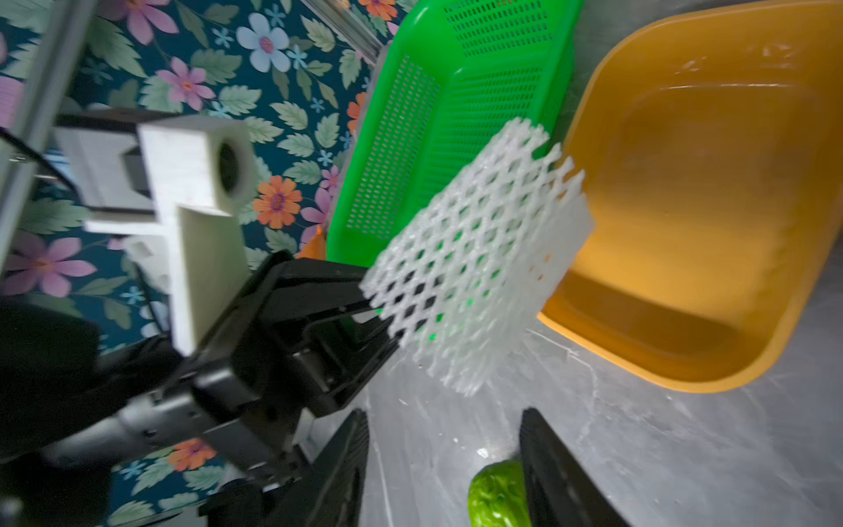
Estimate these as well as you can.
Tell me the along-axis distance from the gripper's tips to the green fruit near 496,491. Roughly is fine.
3 inches
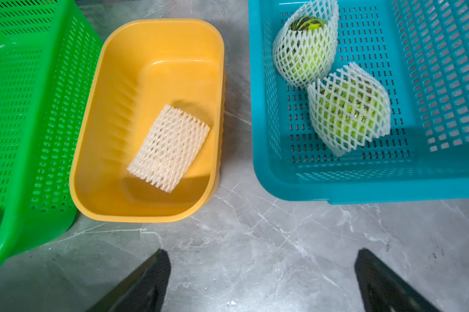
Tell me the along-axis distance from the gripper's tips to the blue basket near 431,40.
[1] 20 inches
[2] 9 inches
[2] 9 inches
